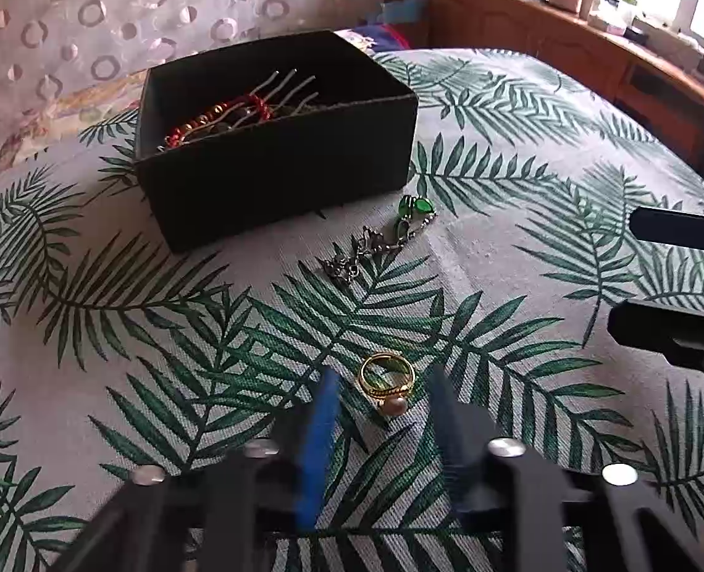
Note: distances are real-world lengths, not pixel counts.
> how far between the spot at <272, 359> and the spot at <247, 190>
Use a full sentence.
Measured in 3D, the distance from the spot at <272, 359> to the spot at <247, 190> is 0.074 meters.
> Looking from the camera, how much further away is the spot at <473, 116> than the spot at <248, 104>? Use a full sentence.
Behind the spot at <248, 104>, at a greater camera distance, sits the spot at <473, 116>, by 0.065 meters.
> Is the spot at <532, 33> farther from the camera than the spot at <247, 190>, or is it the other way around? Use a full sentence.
For the spot at <532, 33> versus the spot at <247, 190>, the deeper object is the spot at <532, 33>.
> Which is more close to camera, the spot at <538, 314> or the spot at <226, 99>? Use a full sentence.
Checking the spot at <538, 314> against the spot at <226, 99>, the one with less depth is the spot at <538, 314>.
